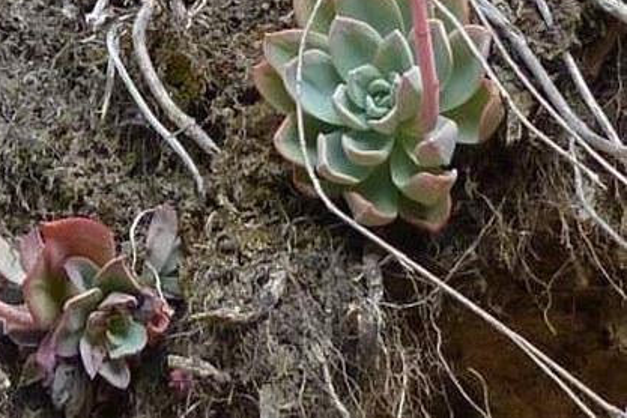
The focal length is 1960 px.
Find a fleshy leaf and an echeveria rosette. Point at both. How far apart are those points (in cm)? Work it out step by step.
Fleshy leaf: at (465, 65), depth ≈ 88.2 cm
Echeveria rosette: at (376, 96), depth ≈ 88.4 cm
Difference across the image ≈ 4.2 cm
Depth difference = 88.4 − 88.2 = 0.2 cm
Distance = √(difference across the image² + depth difference²) = √(4.2² + 0.2²) = 4.2 cm
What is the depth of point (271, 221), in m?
0.892
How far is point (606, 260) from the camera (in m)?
0.895
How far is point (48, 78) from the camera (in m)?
0.961
